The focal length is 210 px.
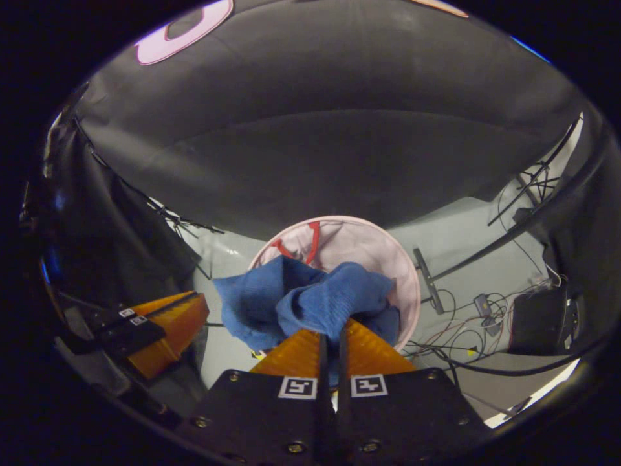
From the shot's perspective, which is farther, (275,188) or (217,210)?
(217,210)

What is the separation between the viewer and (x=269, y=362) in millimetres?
86

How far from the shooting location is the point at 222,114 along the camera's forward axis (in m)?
0.33

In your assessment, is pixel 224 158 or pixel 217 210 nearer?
pixel 224 158

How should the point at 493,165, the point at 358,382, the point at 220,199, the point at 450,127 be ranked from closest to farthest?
1. the point at 358,382
2. the point at 450,127
3. the point at 493,165
4. the point at 220,199

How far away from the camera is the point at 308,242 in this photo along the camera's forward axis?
518 millimetres

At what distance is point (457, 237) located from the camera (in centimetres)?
81.0

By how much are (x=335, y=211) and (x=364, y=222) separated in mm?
284

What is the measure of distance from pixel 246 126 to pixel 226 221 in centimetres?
52.6

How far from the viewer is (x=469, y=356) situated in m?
0.54

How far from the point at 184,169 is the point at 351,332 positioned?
58.9 centimetres

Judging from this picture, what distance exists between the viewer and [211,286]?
980 millimetres

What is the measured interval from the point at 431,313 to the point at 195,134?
1.06 metres

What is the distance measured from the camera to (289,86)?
0.28 metres

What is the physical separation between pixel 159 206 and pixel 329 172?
74.8 centimetres

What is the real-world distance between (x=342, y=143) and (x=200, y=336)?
1.18 meters

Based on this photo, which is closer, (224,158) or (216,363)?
(224,158)

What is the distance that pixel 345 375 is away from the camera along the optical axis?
0.07 m

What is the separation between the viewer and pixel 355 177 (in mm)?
519

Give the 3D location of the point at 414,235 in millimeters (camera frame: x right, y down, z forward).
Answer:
(482, 13, 878)

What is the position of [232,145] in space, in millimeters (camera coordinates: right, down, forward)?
(-184, -229, 415)

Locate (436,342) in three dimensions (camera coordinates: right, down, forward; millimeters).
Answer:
(521, 524, 635)

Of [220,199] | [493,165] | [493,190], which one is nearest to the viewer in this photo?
[493,165]
